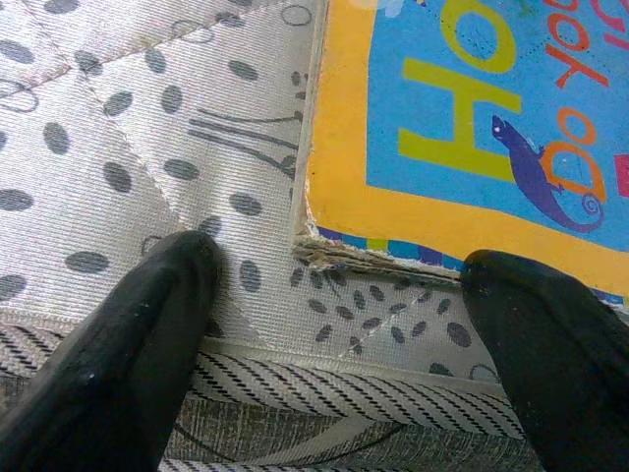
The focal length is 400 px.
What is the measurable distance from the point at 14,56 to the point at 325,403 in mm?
117

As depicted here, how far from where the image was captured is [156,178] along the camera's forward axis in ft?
0.34

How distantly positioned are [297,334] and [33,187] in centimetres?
7.2

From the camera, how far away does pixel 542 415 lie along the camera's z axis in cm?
7.2

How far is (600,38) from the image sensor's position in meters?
0.15

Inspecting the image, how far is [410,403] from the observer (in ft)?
0.33

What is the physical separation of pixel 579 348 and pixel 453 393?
0.05m

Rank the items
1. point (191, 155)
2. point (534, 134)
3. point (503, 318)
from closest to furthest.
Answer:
point (503, 318) → point (191, 155) → point (534, 134)

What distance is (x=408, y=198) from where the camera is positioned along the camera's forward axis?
0.11m

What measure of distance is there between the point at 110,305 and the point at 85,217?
3.9 centimetres

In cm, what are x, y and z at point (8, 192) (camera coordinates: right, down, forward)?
(-7.2, -1.0, 9.2)

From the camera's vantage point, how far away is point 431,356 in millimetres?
107

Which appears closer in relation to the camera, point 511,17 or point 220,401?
point 220,401

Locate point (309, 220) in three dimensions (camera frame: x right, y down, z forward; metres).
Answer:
(-0.002, -0.004, 0.101)

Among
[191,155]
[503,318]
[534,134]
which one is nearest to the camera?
[503,318]

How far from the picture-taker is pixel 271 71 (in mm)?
118

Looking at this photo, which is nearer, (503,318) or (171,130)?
(503,318)

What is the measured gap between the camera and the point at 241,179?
107 millimetres

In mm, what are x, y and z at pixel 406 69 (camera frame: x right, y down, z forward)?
(27, -51, 121)

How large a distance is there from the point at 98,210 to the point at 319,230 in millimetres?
54

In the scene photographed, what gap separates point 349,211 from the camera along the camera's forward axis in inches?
4.06
